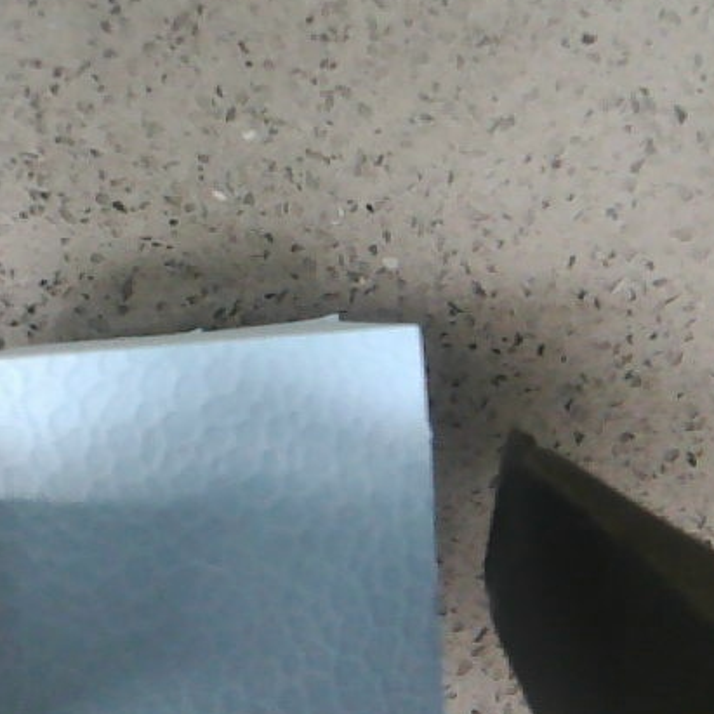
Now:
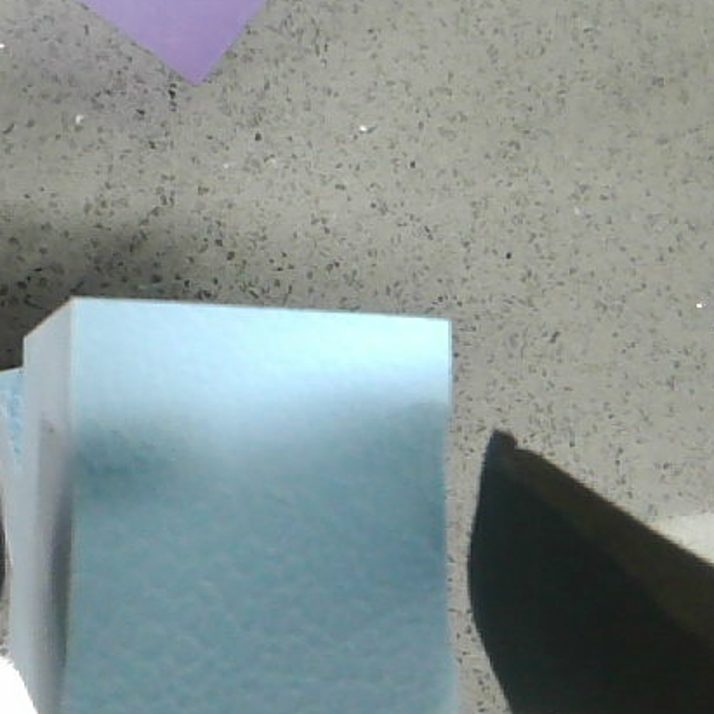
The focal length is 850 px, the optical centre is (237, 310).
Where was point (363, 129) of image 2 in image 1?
out of view
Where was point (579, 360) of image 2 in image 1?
out of view
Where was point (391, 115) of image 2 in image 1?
out of view
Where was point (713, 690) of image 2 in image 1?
on the gripper
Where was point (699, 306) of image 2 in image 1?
out of view
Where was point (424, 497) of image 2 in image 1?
moved
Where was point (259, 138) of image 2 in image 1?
out of view
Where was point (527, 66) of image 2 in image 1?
out of view
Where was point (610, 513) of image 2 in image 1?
on the gripper
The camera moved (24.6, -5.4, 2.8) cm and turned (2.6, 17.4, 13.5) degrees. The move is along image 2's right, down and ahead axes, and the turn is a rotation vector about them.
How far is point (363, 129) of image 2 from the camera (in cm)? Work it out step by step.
Same point in image 1: out of view, so can't triangulate
Depth: about 27.7 cm
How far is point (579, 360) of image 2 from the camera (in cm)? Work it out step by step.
Same point in image 1: out of view, so can't triangulate
Depth: about 29.5 cm
